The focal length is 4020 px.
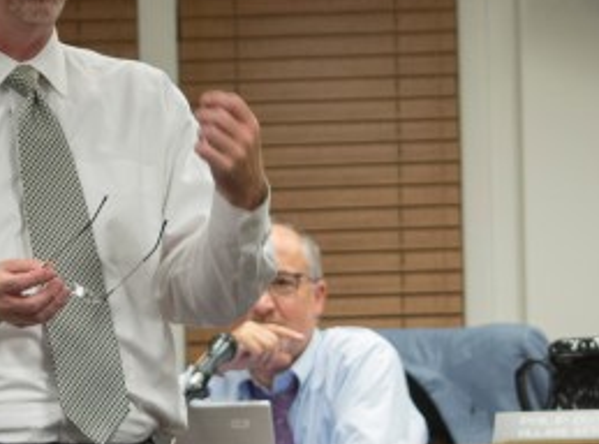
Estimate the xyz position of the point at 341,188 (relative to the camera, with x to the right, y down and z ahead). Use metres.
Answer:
(0.12, -0.10, 11.64)

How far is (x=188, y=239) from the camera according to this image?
4.25m

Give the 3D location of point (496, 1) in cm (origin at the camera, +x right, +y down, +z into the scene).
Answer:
(57, -64, 1169)

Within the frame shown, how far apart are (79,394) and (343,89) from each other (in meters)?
7.71

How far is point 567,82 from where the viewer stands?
38.2ft

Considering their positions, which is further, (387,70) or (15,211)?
(387,70)

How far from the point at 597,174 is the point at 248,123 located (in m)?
7.84

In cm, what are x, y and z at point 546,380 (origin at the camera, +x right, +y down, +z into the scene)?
(56, 36, 903)

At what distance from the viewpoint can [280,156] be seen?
11.6 m

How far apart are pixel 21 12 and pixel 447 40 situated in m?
7.48

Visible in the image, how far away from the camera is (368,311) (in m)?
11.6

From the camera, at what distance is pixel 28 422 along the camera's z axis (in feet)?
13.1

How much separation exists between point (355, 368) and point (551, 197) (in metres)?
3.20

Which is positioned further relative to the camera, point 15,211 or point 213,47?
point 213,47

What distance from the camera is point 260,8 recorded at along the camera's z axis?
38.3 feet

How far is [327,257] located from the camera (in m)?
11.6

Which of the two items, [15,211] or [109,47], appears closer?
[15,211]

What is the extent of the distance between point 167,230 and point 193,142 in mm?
164

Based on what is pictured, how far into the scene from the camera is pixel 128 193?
4.30 m

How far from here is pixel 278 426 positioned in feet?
28.8

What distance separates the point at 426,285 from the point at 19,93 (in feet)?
24.1
